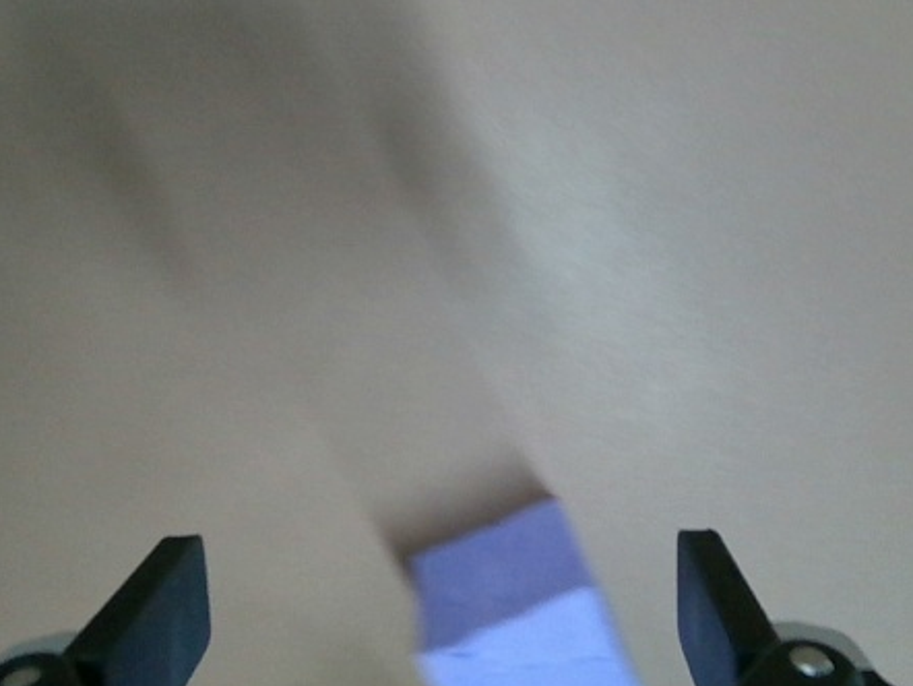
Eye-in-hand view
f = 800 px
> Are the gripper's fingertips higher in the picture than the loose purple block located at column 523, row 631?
yes
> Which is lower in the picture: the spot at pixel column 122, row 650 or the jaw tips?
the spot at pixel column 122, row 650
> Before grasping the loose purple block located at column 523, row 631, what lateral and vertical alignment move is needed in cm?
2.0 cm right, then 7.2 cm down
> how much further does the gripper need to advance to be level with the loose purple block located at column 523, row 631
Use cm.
around 8.3 cm
